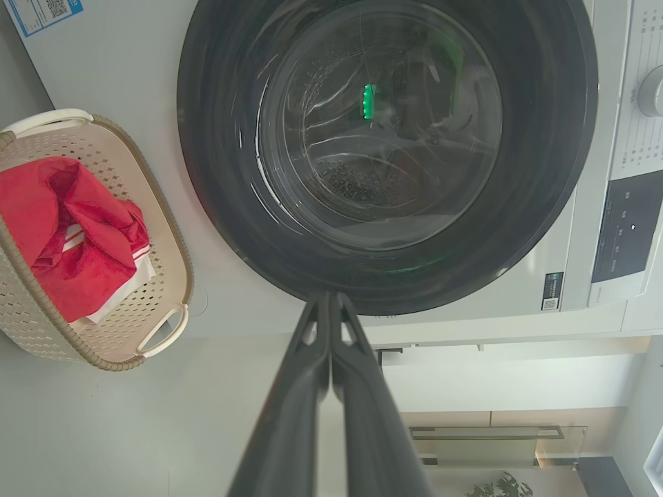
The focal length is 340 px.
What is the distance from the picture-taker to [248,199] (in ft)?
1.549

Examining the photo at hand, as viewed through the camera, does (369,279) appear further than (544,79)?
Yes

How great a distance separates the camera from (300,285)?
49.2 cm

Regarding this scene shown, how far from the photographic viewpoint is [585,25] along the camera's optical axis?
1.011ft

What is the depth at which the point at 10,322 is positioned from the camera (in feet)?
1.079

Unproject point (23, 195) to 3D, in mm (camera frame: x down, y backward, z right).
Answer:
(-55, -325, -313)

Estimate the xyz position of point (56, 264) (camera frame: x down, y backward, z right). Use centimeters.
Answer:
(1.8, -37.6, -32.2)

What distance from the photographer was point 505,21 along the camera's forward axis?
34.8 centimetres

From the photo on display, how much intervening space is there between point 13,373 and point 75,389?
99 mm

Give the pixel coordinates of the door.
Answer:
(212,137)

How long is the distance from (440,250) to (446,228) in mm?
33

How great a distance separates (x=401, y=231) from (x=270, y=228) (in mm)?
193

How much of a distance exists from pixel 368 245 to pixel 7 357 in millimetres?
490

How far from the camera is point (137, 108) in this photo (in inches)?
16.87

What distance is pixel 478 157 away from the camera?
44.7 centimetres

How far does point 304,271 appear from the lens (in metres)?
0.499
